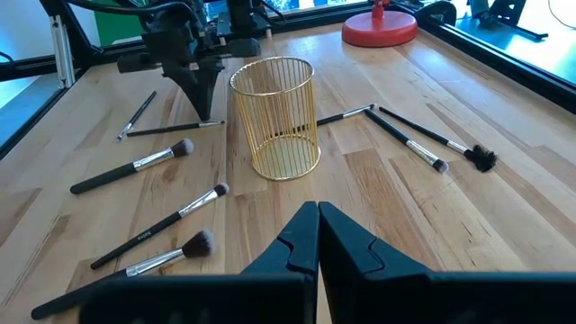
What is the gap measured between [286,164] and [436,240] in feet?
0.503

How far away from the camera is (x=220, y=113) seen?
438 mm

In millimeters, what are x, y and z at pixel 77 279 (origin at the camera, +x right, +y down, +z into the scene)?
(-184, 99, 248)

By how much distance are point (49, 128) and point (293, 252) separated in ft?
1.851

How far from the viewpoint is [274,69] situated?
31.0cm

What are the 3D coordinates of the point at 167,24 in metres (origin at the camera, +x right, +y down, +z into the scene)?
(-0.145, -0.161, 0.338)

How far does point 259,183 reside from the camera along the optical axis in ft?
1.031

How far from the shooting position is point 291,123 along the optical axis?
27.6 cm

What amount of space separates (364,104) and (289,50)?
274 mm

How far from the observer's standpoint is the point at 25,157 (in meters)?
0.406

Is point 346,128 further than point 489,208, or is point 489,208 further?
point 346,128

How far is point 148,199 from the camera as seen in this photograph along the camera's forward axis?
12.38 inches

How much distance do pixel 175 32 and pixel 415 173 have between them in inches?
11.66

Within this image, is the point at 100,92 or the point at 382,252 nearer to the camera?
the point at 382,252

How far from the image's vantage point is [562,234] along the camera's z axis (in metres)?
0.229

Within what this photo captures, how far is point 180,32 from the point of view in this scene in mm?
319

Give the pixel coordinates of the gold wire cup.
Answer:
(274, 118)

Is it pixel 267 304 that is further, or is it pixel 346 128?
pixel 346 128
